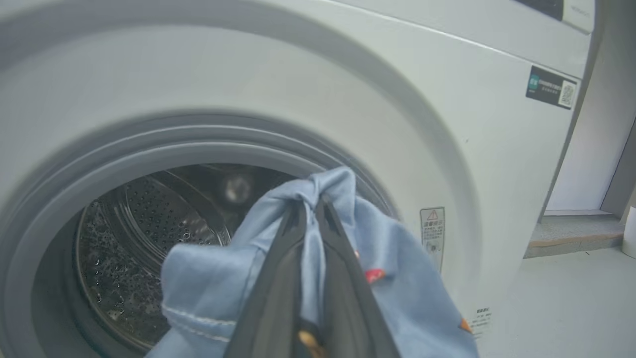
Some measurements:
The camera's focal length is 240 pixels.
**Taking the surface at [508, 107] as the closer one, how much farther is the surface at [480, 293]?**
0.052 meters

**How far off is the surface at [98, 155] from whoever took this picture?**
0.134 meters

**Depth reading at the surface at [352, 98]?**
0.157 meters

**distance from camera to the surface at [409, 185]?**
0.190 meters

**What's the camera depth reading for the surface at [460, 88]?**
0.165 meters

